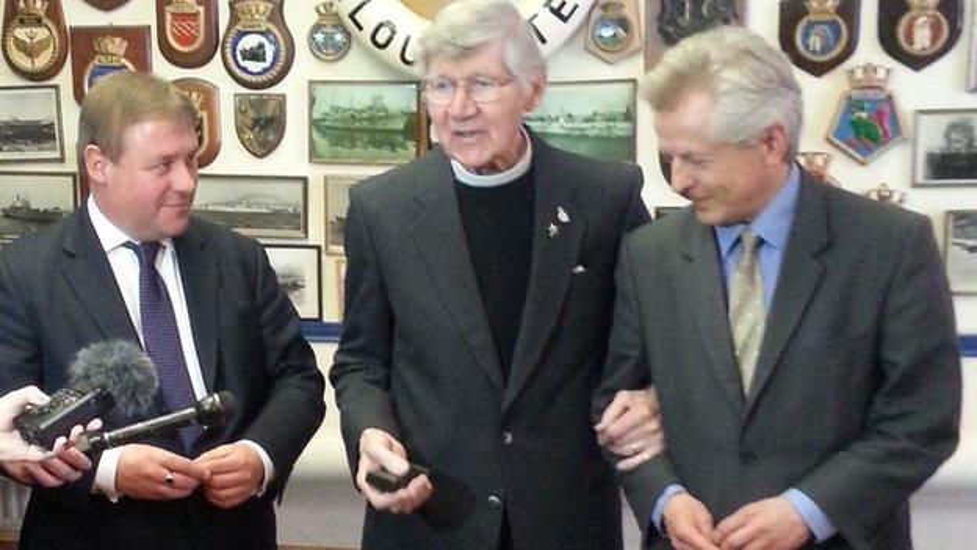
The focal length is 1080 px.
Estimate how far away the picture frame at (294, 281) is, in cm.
325.0
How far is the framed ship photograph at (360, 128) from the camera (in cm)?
312.9
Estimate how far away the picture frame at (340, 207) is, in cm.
318.9
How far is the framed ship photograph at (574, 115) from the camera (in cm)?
299.8
